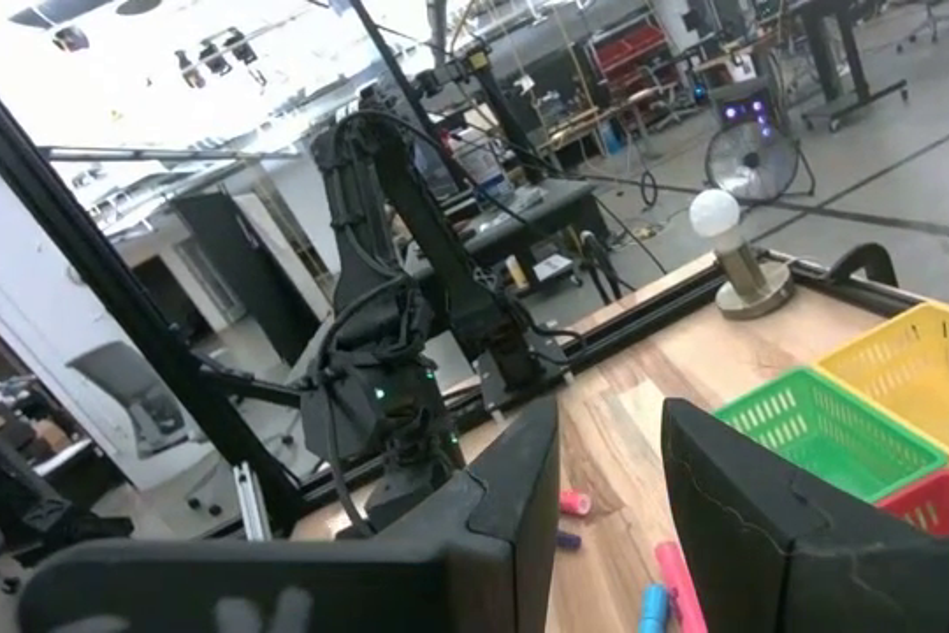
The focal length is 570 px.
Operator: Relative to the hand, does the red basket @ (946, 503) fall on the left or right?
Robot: Right
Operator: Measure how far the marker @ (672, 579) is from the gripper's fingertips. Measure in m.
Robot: Roughly 0.330 meters
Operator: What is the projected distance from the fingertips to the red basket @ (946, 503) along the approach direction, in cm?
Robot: Roughly 16.5 centimeters
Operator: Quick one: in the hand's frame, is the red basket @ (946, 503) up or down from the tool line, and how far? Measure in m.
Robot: Down: 0.152 meters
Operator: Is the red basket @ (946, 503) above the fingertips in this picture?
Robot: No
